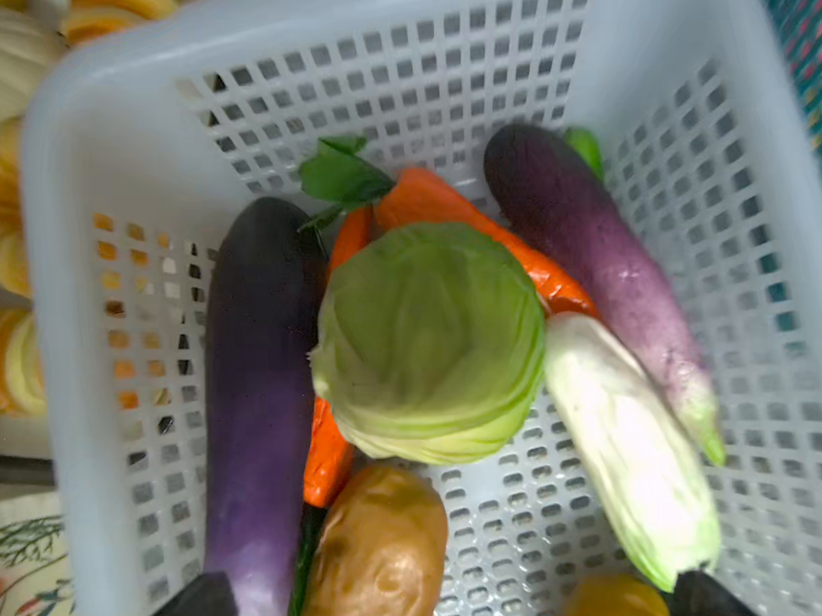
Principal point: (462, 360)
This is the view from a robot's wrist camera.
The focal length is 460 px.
Query: Position of the green cabbage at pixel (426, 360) w.r.t. the fingertips, camera axes x right, y down, z forward, in centimeters.
Result: (-0.9, -4.4, 7.2)
Query: Compute the offset of the brown potato from the fingertips (where they meet when closed) in the camera frame, x right, y down, z forward, in centimeters.
Result: (-3.2, 4.2, 9.8)
